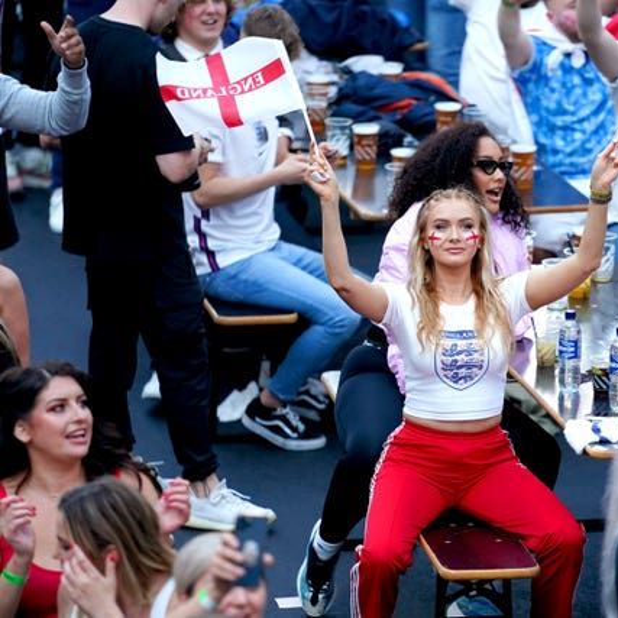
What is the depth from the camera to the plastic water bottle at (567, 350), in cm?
1001.3
